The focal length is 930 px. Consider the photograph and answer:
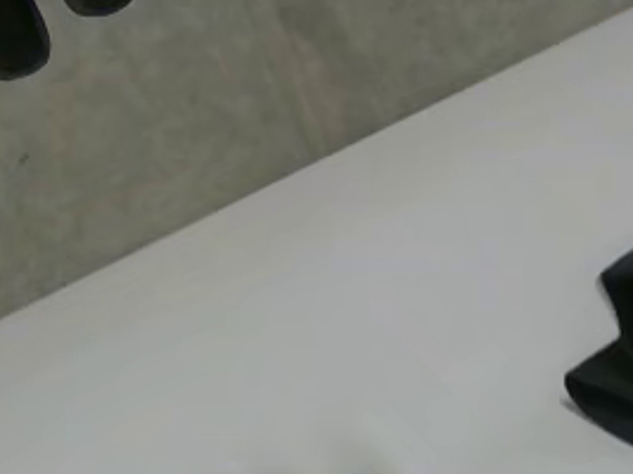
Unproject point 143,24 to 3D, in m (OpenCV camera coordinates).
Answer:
(-0.125, -0.154, 0.695)

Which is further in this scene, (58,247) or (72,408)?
(58,247)

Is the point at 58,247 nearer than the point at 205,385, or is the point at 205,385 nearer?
the point at 205,385

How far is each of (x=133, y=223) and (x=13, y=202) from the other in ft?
0.29

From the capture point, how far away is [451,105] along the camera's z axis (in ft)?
2.46

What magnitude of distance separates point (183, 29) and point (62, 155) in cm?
12.9

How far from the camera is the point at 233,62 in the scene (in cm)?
72.1

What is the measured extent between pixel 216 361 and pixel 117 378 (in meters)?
0.07

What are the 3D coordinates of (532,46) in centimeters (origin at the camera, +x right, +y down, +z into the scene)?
(18.4, -16.2, 79.2)

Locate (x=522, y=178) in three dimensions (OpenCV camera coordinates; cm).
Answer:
(12.6, -3.5, 56.5)

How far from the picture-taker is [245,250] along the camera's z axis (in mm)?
637

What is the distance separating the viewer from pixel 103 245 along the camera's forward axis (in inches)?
28.39

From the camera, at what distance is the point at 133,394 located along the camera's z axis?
504 millimetres

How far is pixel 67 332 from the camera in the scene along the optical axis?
0.62m

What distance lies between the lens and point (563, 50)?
2.525 feet

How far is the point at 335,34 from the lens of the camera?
740 mm

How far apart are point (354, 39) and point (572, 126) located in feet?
0.69

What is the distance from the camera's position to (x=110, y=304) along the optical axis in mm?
642

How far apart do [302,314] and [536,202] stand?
0.15m

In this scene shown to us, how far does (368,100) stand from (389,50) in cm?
4.3
